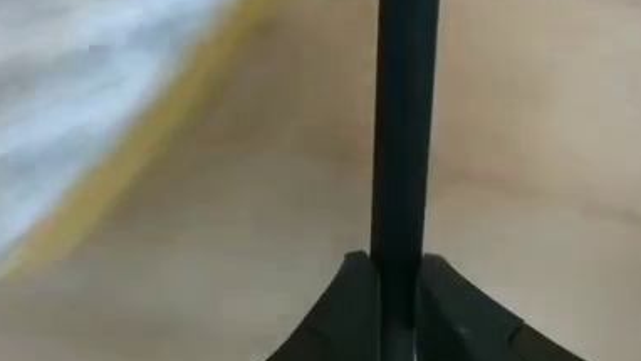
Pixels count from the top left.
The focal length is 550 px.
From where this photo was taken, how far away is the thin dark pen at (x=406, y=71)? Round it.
Roughly 9 cm.
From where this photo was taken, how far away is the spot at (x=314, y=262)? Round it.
Roughly 14 cm.
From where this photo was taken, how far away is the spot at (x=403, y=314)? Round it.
Roughly 10 cm.
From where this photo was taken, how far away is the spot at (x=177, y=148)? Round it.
Roughly 13 cm.
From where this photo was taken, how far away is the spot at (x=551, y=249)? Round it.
Roughly 14 cm.
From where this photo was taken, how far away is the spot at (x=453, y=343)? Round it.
Roughly 7 cm.
